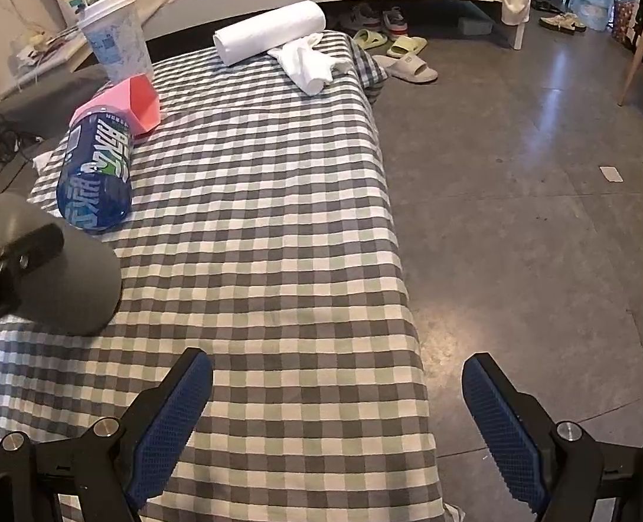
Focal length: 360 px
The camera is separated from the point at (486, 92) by 117cm.
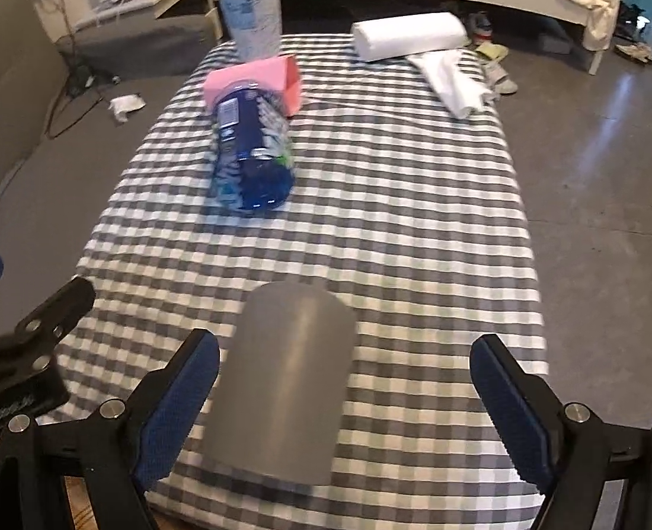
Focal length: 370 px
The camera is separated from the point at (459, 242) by 28cm.
